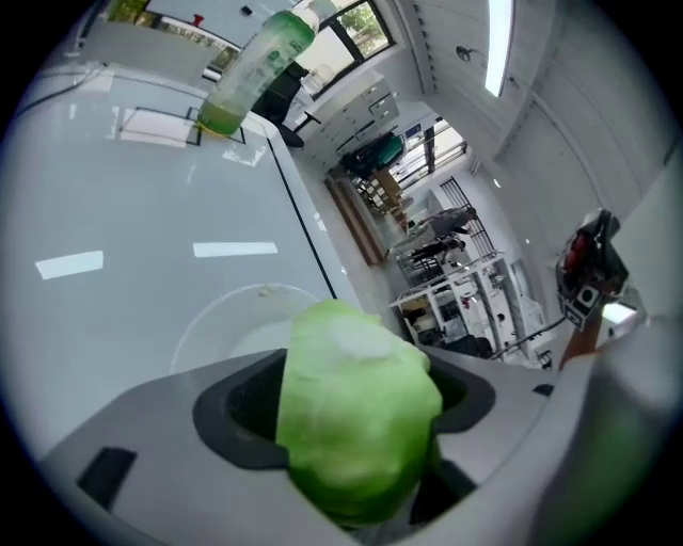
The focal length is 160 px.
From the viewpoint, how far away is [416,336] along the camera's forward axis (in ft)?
7.933

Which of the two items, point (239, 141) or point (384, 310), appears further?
point (384, 310)

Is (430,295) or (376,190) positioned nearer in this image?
(430,295)

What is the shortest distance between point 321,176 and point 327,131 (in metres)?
0.813

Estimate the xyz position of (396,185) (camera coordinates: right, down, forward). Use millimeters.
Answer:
(1184, -1969, 3278)

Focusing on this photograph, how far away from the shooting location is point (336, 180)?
300.4 cm

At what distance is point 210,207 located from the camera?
4.75 inches

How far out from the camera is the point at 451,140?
3583 mm

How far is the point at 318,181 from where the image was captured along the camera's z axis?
254.0 cm

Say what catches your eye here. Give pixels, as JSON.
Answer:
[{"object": "clear round dish", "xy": [219, 315]}, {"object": "green bottle", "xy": [251, 68]}, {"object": "pale green leafy vegetable", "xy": [352, 373]}]

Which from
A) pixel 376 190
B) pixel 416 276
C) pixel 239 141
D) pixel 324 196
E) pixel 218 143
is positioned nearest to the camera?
pixel 218 143

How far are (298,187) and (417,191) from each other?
6.047m

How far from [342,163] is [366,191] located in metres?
0.928

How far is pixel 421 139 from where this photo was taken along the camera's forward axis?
3528 millimetres

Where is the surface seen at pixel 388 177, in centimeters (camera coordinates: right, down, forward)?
(101.6, -213.7, 325.6)

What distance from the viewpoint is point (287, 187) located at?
0.743 ft

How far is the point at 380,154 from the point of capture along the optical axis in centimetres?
298.7

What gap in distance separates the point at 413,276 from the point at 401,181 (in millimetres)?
3148
